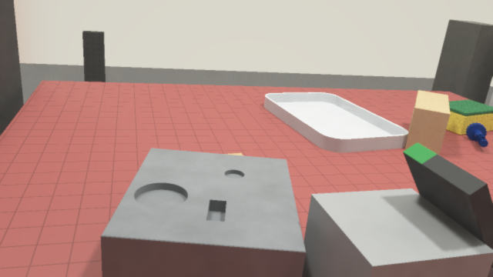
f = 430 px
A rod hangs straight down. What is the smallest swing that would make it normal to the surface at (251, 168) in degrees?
0
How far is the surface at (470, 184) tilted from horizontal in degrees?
34
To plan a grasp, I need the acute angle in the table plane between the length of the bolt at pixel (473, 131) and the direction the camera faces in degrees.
15
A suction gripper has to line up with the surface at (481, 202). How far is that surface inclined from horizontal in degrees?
90
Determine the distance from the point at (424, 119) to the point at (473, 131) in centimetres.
14
